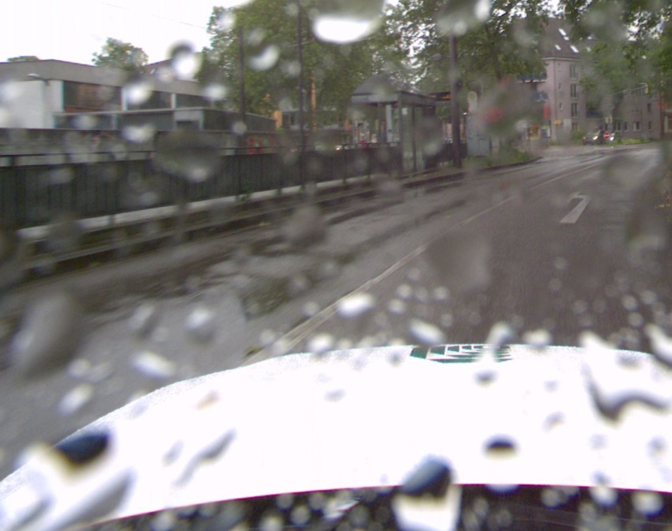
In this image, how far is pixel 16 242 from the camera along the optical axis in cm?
773

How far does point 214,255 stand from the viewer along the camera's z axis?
36.4 ft

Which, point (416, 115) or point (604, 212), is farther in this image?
point (416, 115)

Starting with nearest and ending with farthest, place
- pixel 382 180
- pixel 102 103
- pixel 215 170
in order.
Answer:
pixel 215 170 → pixel 382 180 → pixel 102 103

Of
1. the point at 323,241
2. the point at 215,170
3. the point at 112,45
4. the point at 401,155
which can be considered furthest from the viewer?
the point at 112,45

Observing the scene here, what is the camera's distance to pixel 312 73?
50.3 metres

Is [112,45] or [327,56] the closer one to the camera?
[327,56]

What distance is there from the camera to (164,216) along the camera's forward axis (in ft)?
32.3

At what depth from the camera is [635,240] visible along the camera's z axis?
6.80 metres

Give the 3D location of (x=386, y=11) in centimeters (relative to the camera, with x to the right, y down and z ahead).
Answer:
(267, -1349, 3155)

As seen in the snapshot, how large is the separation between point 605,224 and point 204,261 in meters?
6.52

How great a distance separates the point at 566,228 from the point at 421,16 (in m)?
23.3

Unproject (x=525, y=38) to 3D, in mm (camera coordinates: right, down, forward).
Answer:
(10303, -11987, 30767)

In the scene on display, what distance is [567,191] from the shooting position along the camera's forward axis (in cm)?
1249

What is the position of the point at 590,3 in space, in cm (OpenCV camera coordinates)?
(1057, -1051, 2258)

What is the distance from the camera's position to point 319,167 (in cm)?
1426

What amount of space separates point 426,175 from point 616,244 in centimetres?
1258

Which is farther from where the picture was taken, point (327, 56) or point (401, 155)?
point (327, 56)

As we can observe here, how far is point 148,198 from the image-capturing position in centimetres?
973

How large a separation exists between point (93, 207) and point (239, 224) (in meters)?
2.25

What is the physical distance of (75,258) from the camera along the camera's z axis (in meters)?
7.84

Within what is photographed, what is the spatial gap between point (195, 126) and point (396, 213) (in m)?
16.7

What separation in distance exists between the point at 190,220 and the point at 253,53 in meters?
39.9
